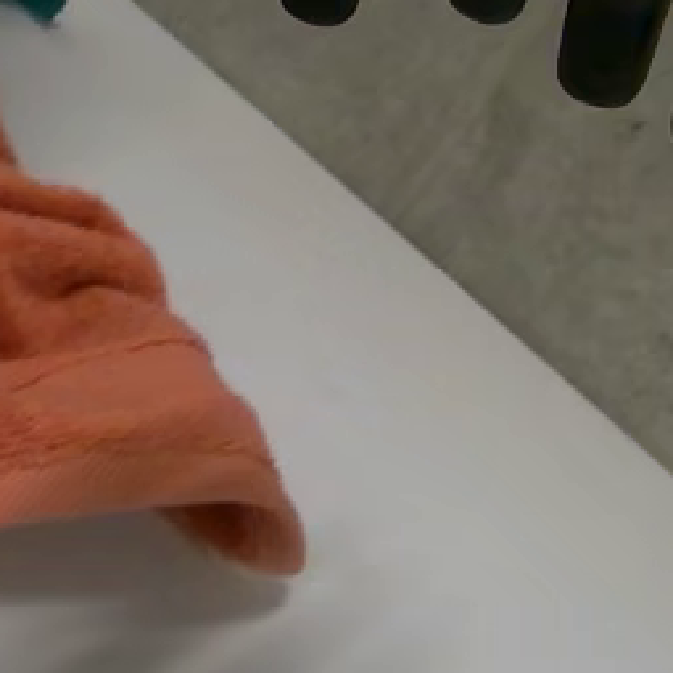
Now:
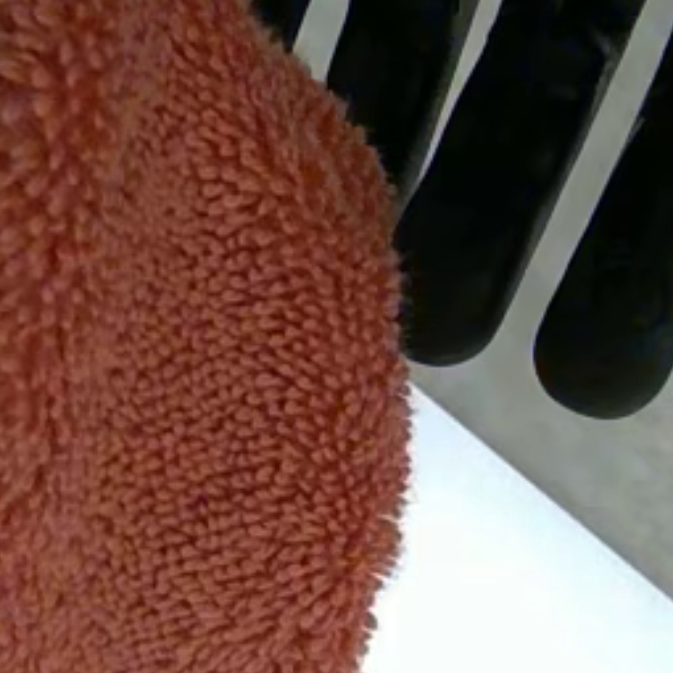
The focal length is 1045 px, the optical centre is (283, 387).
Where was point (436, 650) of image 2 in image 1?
[398, 470]
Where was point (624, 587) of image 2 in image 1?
[590, 428]
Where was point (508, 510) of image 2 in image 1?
[475, 347]
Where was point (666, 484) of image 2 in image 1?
[639, 326]
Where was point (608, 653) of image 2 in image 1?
[572, 487]
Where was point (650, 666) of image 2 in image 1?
[614, 503]
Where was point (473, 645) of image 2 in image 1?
[436, 468]
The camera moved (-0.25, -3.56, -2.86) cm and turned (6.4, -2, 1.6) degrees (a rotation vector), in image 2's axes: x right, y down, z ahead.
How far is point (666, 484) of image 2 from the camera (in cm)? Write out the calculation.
Match in image 1: (639, 326)
Lens distortion: small
Without the rotation = (639, 326) rotated by (-6.4, 2, -1.6) degrees = (680, 432)
Disparity in y = 432 - 484 = -52 px
Pixels from centre = 432 - 387 = 45 px
Depth = (focal length × move down - pixels from centre × move ahead) / disparity = (1045 × (-3.56) - 45 × (-2.86)) / (-52) = (-3720.2 - (-128.7)) / (-52) = -3591.5 / (-52) = 69.1 cm
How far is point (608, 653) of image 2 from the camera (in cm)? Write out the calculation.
Match in image 1: (572, 487)
Lens distortion: small
Without the rotation = (572, 487) rotated by (-6.4, 2, -1.6) degrees = (621, 599)
Disparity in y = 599 - 653 = -54 px
Pixels from centre = 599 - 387 = 212 px
Depth = (focal length × move down - pixels from centre × move ahead) / disparity = (1045 × (-3.56) - 212 × (-2.86)) / (-54) = (-3720.2 - (-606.32)) / (-54) = -3113.88 / (-54) = 57.7 cm
